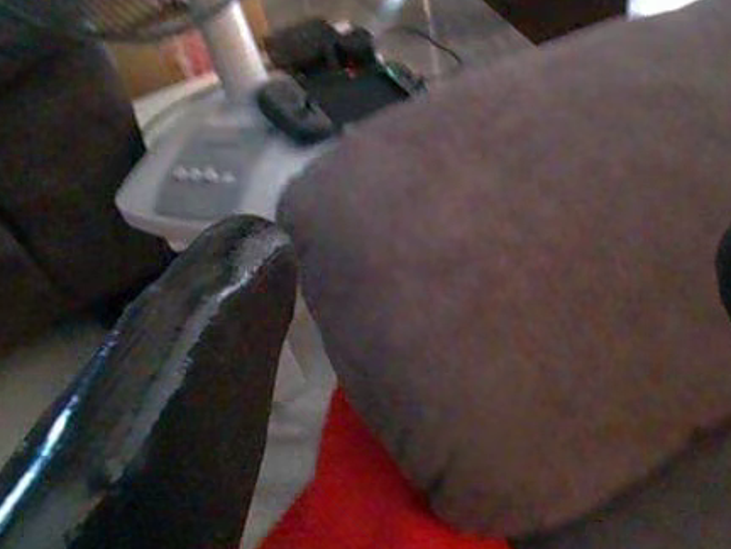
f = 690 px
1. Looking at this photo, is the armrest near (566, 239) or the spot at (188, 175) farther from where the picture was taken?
The spot at (188, 175).
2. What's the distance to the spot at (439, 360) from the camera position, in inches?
Approx. 13.4 inches.
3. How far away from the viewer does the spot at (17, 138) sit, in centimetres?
Approx. 87.9 centimetres.
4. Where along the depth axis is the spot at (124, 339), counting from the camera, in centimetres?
Approx. 7.0 centimetres.
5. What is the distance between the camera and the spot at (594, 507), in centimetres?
Approx. 36.5 centimetres.
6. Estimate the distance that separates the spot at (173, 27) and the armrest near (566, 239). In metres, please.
Approx. 0.396 metres.
